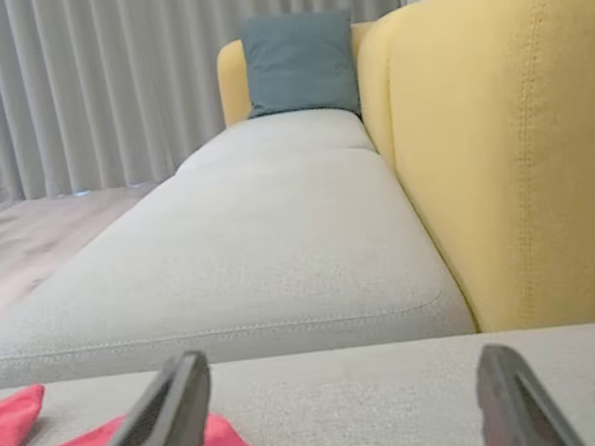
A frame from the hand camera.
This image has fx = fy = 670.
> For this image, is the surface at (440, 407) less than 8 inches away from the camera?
No
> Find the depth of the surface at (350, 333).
67.2 centimeters or so.
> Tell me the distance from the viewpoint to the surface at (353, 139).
192.8 centimeters.
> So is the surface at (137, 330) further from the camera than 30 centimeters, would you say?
Yes
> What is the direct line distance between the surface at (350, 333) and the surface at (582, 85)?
Around 31.1 centimeters.
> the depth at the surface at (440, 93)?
Around 91.1 centimeters.
